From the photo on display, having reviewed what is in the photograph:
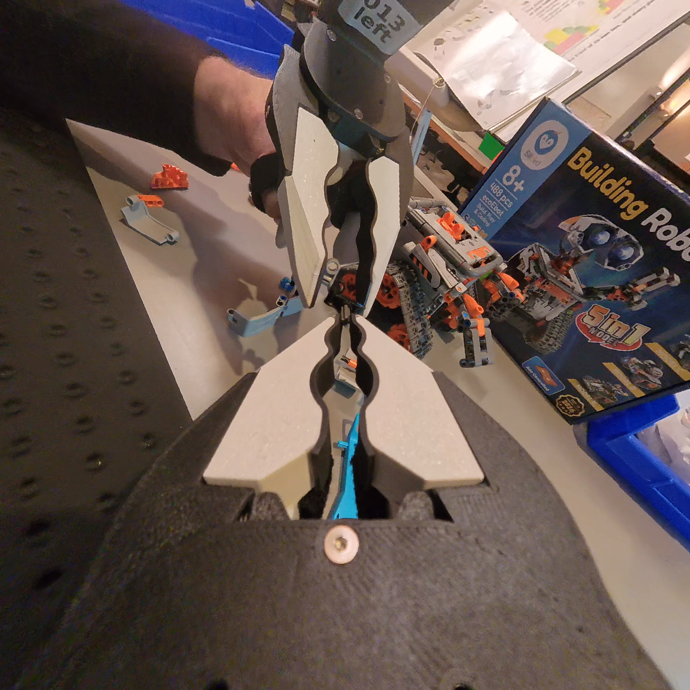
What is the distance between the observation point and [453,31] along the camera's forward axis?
38.9cm

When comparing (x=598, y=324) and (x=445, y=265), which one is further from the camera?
(x=598, y=324)

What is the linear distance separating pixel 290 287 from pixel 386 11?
0.666 feet

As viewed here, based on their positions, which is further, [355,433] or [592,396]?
[592,396]

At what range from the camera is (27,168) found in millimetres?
227

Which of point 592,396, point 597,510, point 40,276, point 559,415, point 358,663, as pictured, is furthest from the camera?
point 559,415

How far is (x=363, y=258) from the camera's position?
0.176 metres

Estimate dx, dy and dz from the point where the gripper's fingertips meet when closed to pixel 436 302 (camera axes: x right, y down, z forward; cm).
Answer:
(8.8, -2.7, 12.9)

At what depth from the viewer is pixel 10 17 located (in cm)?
19.9

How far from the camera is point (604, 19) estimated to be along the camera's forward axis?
355mm

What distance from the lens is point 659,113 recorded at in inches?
175.84

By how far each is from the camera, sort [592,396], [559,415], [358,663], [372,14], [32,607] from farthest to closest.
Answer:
1. [559,415]
2. [592,396]
3. [372,14]
4. [32,607]
5. [358,663]

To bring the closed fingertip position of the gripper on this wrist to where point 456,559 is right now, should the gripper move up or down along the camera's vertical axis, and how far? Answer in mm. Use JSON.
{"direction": "down", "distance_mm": 50}

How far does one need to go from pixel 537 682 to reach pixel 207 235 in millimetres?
345

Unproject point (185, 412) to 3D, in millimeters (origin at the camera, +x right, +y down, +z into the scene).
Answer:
(-103, 43, 186)

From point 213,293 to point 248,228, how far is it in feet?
0.365

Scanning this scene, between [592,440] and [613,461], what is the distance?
30 mm

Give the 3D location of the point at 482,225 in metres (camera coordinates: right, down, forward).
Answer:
(0.189, -0.163, 0.396)

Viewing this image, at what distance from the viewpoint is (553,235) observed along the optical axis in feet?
1.109

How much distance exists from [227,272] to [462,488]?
0.278 m

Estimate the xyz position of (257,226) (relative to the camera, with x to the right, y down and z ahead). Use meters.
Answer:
(-0.102, -0.138, 0.338)

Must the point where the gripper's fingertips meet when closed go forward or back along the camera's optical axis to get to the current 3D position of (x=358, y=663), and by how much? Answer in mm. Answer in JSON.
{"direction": "back", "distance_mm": 115}

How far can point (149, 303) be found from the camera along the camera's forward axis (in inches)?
9.02

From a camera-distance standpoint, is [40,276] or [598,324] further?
[598,324]

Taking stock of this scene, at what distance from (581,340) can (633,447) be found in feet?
0.432

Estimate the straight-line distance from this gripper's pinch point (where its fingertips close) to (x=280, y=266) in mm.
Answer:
193

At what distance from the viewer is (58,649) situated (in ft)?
0.136
